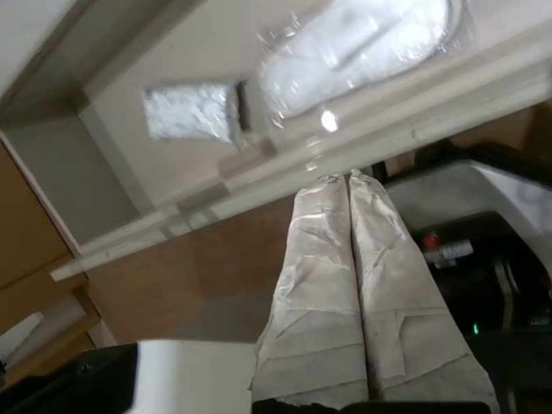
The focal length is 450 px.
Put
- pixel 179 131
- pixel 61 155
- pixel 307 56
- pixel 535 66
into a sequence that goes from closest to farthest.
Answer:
pixel 535 66 < pixel 307 56 < pixel 179 131 < pixel 61 155

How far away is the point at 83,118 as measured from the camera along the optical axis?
95.7 cm

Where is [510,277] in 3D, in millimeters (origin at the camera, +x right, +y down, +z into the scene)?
(416, 125, 760)

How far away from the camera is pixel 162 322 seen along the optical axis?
196.9 cm

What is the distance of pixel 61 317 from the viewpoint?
6.687ft

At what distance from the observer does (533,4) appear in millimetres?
439

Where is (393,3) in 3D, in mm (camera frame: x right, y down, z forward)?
(130, -223, 485)

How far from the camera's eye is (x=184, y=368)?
0.299 metres

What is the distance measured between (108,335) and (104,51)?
5.983 feet

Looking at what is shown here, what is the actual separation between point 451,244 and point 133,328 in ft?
5.822

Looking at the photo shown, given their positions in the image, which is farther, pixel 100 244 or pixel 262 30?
pixel 100 244

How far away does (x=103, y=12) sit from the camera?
60.3 centimetres

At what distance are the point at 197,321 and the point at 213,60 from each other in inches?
42.53

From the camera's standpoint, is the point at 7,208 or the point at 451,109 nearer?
the point at 451,109

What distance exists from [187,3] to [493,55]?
452mm

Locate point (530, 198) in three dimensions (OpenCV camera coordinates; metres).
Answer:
(0.386, -0.013, 0.651)

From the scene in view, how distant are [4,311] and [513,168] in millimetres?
1960

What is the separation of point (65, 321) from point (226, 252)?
0.995 meters

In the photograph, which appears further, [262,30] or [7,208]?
[7,208]

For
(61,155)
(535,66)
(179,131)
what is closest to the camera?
(535,66)

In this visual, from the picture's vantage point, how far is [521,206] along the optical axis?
66.2cm

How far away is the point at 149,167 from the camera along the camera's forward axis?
900 mm

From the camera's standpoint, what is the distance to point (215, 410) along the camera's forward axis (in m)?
0.298
